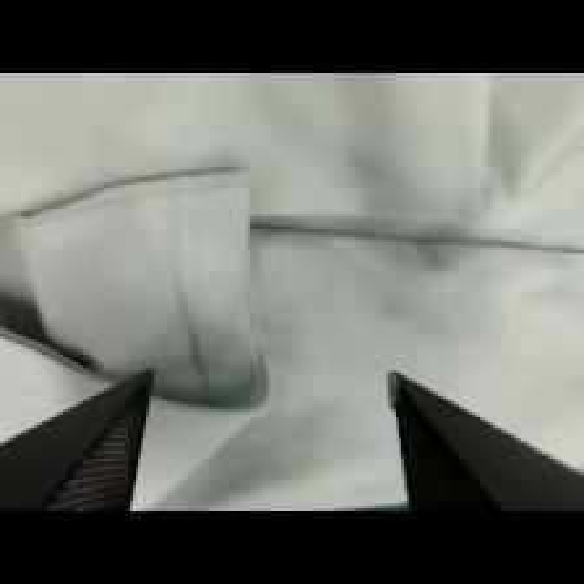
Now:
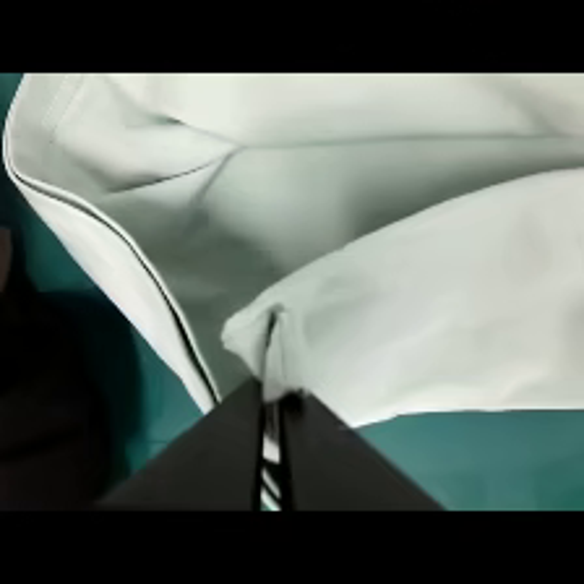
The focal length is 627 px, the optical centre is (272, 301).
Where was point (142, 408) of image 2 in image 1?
out of view
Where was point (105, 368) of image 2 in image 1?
out of view
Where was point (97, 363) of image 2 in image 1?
out of view
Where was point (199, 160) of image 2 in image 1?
out of view
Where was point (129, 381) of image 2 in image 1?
out of view
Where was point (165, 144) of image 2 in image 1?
out of view
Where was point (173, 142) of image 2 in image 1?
out of view
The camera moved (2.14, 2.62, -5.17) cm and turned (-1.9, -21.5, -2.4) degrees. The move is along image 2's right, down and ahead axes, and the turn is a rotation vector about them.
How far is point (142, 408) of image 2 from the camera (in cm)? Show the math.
Match in image 1: out of view, so can't triangulate
Depth by eye ~ 34.8 cm
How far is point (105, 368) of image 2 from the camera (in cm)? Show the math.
Match in image 1: out of view, so can't triangulate
Depth by eye ~ 34.6 cm
